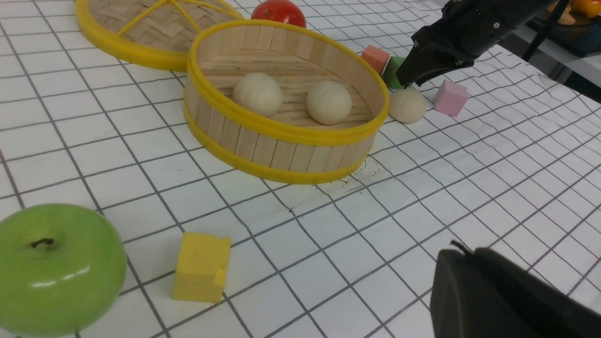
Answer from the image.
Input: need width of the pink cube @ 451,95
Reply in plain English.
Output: To grasp the pink cube @ 451,95, the gripper must open about 4.2 cm.
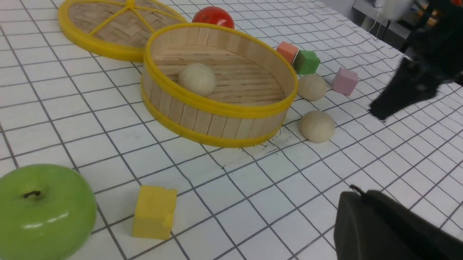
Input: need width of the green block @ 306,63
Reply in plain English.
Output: To grasp the green block @ 306,63, the gripper must open about 4.7 cm.
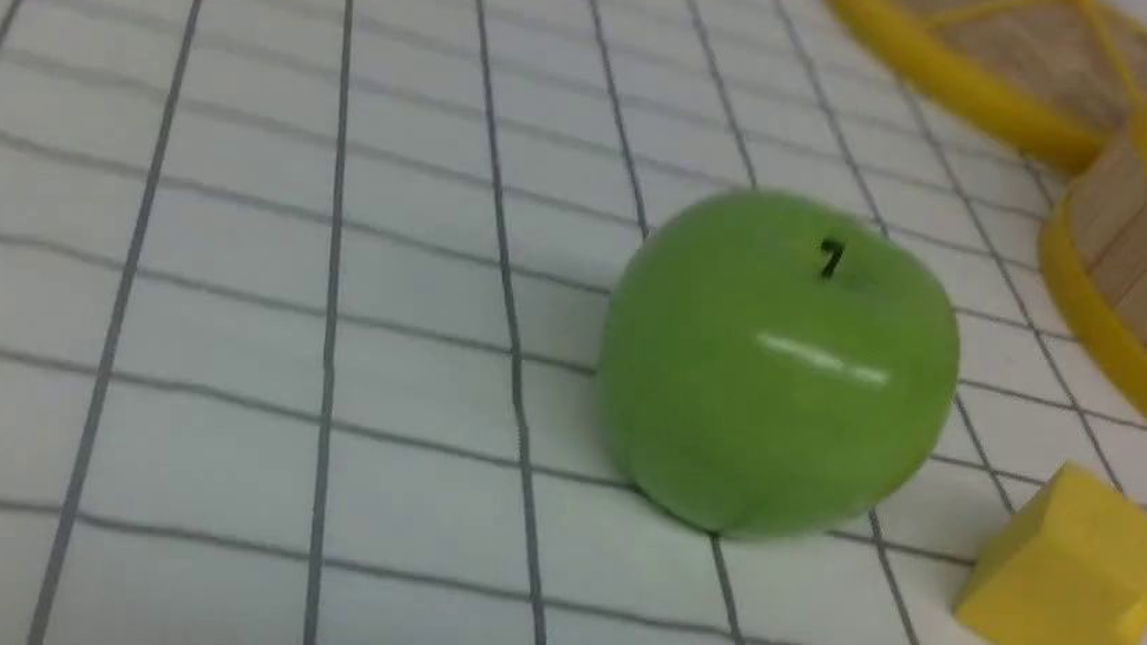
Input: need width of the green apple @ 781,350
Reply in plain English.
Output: To grasp the green apple @ 781,350, the gripper must open about 7.5 cm.
